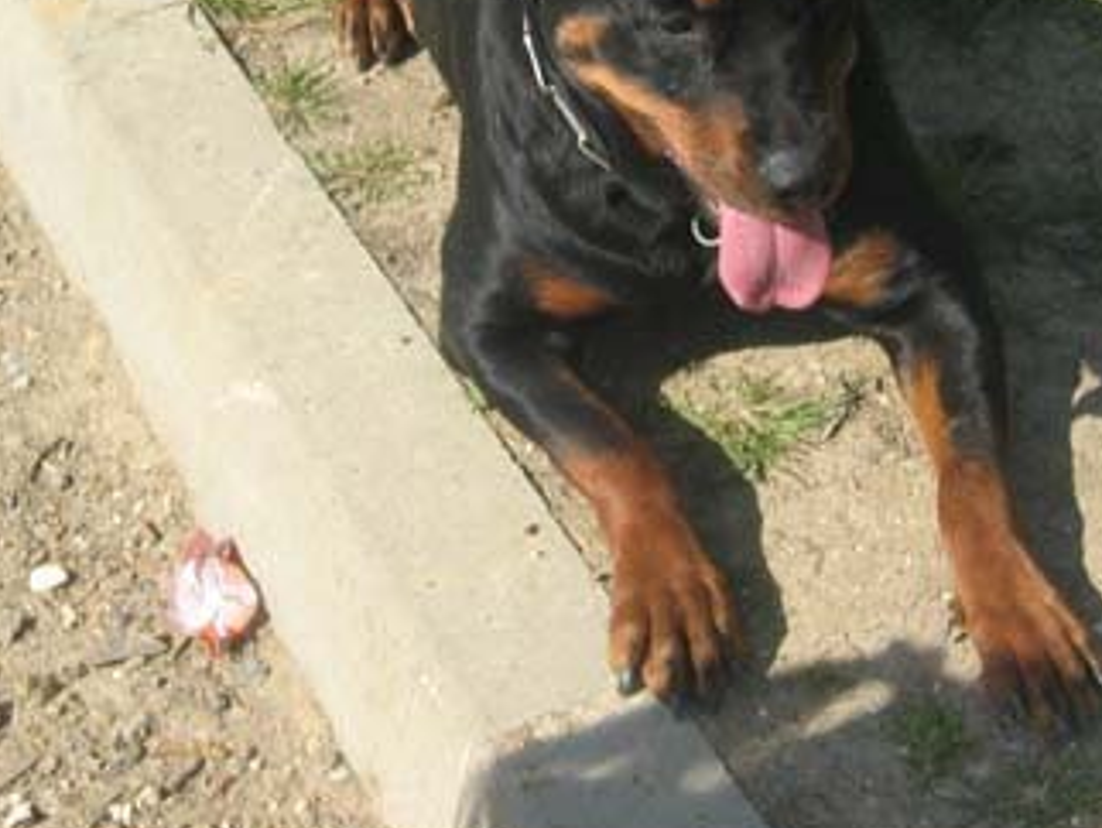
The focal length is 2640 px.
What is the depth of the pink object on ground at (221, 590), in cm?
398.2
